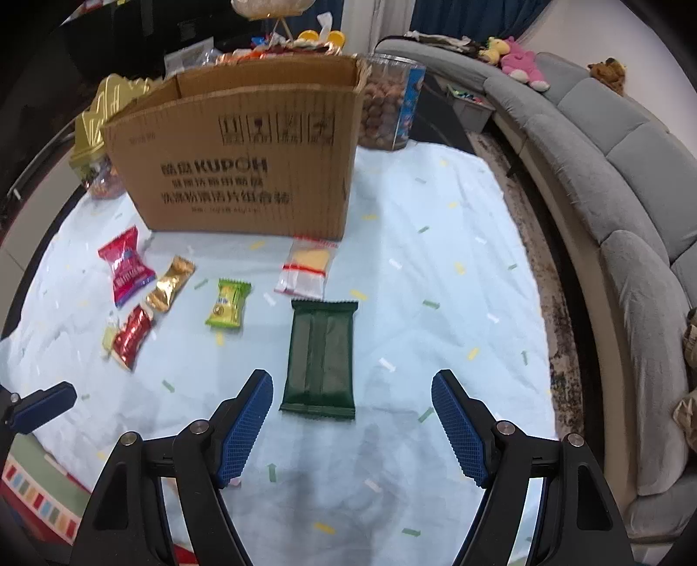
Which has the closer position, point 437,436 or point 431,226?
point 437,436

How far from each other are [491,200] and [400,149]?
0.502ft

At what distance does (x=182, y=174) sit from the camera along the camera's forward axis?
177 millimetres

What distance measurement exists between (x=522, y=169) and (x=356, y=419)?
1413mm

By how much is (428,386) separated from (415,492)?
84 mm

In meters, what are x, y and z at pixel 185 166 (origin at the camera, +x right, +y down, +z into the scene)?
(-0.137, -0.109, 0.170)

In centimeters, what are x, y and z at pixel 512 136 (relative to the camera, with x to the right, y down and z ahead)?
(81.3, -82.5, 99.5)

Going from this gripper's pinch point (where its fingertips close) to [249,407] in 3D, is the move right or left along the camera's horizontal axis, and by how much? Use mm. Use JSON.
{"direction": "left", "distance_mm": 39}

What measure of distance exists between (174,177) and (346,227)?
17.6cm

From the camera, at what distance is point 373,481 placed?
0.159m

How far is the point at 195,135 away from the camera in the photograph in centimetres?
14.5

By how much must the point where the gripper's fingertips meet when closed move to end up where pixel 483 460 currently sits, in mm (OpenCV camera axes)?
(37, 10, -69)

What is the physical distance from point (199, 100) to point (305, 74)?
0.151 meters

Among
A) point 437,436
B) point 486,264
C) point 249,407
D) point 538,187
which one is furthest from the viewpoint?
point 538,187

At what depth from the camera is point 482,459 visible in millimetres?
61

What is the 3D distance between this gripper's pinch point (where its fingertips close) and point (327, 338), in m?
0.072

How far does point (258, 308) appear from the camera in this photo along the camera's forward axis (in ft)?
0.708

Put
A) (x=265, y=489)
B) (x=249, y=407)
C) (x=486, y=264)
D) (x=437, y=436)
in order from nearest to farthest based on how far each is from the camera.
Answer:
(x=249, y=407) → (x=265, y=489) → (x=437, y=436) → (x=486, y=264)

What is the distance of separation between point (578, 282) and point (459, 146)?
75.1cm

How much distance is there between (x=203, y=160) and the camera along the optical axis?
0.166 m

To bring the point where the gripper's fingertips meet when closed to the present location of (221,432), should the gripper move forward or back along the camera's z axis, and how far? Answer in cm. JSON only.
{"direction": "back", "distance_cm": 5.9}

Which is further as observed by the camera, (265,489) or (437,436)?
(437,436)

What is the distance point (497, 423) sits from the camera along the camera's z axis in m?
0.072

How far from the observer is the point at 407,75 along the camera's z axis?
24.9cm

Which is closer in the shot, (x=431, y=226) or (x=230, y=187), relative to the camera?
(x=230, y=187)

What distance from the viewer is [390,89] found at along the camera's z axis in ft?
0.882

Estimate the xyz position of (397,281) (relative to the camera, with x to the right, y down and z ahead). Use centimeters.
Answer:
(4.0, -1.6, 23.9)
